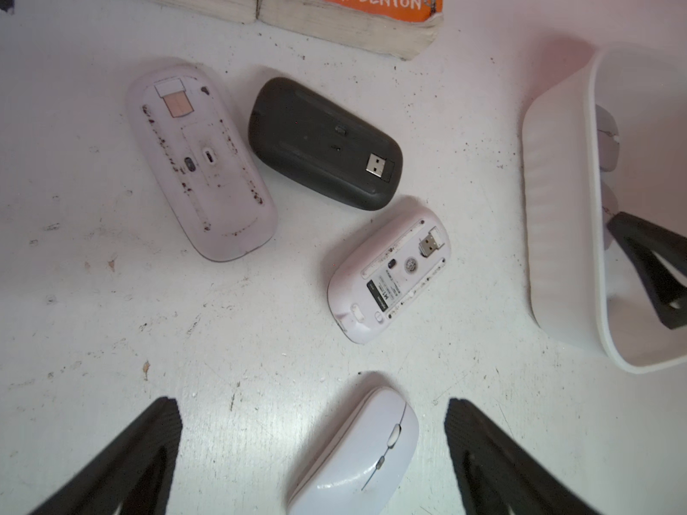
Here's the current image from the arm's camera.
How far away from the viewer does pixel column 359, row 300 sit in mm? Reply in plain English.
From the viewpoint of this photo, pixel column 359, row 300 is 195 millimetres away.
Pixel column 435, row 122 from pixel column 359, row 300, distance in mm? Reply in plain English.
The real-world distance between pixel column 435, row 122 and pixel column 359, row 300 is approximately 164 millimetres.
From the camera, how far is pixel column 435, row 122 in mm? Reply in plain English.
Pixel column 435, row 122 appears at a camera distance of 255 millimetres.
camera to pixel column 56, row 347 distance pls
Give it in mm. Reply in plain English.
The estimated depth of pixel column 56, row 347 from the camera is 152 millimetres.
Estimate depth: pixel column 81, row 211. Give it in mm. Reply in plain English.
The depth of pixel column 81, row 211 is 157 millimetres.
Report the point-to-point distance between pixel column 1, row 416 and pixel column 361, row 142. Give it in mm. Reply in plain English.
The actual distance between pixel column 1, row 416 and pixel column 361, row 142 is close to 256 millimetres.
Compute the norm of the vector from pixel column 81, row 211 to pixel column 16, row 139. Give it in mm. Reply in plain English.
From pixel column 81, row 211 to pixel column 16, row 139 it is 48 millimetres.
